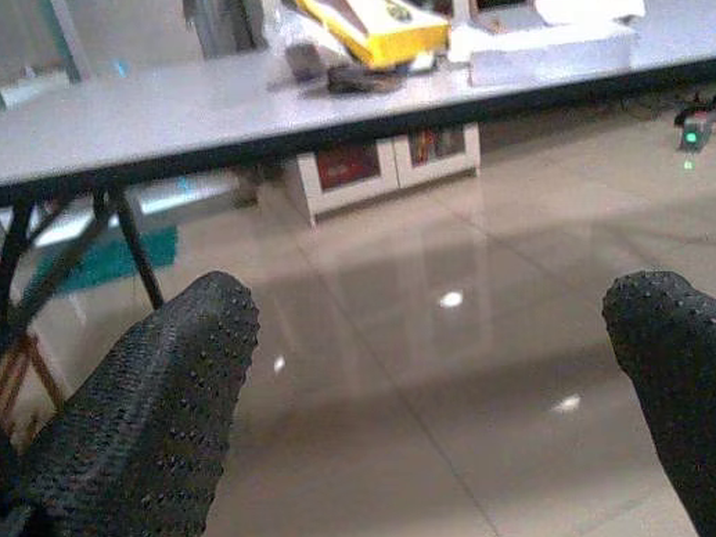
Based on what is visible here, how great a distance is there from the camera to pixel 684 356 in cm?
7.4

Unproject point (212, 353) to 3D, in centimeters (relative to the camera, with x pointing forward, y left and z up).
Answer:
(8.4, 2.1, -1.2)

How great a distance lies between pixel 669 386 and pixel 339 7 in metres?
0.554

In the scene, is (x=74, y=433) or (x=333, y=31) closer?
(x=74, y=433)

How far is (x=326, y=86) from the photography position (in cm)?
62.5

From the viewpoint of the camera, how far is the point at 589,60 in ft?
1.615

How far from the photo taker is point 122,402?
6.6 cm

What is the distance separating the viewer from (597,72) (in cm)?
49.5

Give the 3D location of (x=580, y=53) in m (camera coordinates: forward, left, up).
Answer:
(0.489, -0.201, 0.194)

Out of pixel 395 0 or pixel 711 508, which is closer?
pixel 711 508

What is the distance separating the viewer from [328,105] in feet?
1.757

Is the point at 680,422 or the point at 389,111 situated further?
the point at 389,111

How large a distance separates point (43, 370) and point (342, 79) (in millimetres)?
863

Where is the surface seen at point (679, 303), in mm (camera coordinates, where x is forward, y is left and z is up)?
(78, -46, -5)

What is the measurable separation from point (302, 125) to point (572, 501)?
2.416 ft

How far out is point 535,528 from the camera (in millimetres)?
851

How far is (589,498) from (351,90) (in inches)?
28.63

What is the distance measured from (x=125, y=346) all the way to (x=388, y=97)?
0.492 meters

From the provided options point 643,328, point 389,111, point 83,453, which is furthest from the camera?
point 389,111

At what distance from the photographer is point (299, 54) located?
25.25 inches

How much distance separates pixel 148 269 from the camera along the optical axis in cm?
116.7

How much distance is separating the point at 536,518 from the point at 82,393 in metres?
0.930

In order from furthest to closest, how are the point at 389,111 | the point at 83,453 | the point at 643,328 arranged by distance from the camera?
1. the point at 389,111
2. the point at 643,328
3. the point at 83,453
